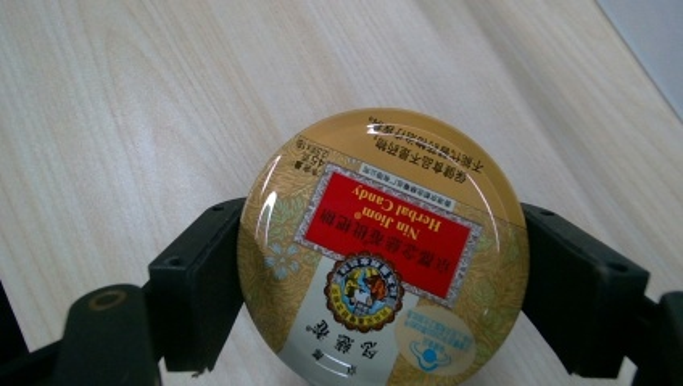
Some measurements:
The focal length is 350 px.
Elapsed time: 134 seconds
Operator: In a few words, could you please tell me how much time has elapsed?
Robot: 134 seconds
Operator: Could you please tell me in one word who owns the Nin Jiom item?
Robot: Unknown
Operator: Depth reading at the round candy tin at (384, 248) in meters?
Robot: approximately 0.078 metres
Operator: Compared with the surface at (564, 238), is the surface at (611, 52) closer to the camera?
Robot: no
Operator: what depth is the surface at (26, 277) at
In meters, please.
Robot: approximately 0.117 metres
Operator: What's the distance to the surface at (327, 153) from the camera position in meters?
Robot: approximately 0.081 metres
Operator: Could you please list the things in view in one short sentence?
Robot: A gold Nin Jiom herbal candy tin, black gripper fingers and a light wood-grain surface are in view.
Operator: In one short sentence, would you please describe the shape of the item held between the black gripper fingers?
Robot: It is round, like a disc.
